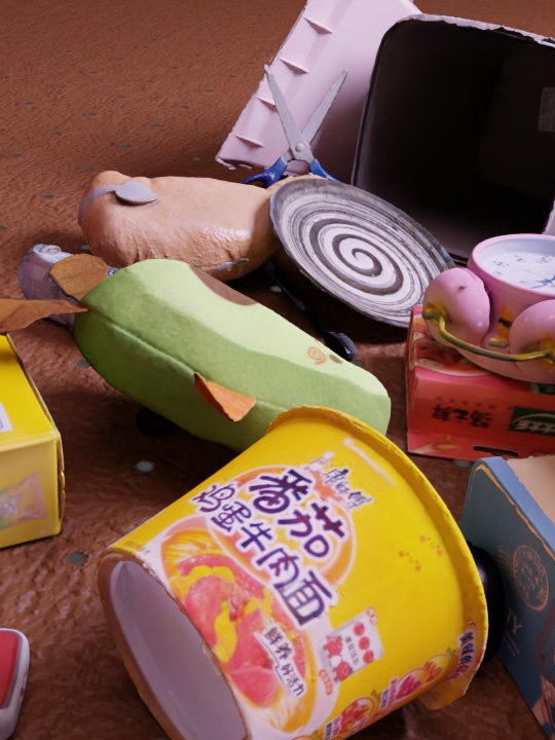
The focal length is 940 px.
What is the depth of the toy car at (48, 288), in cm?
69.3
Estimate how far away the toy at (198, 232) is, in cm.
79.3
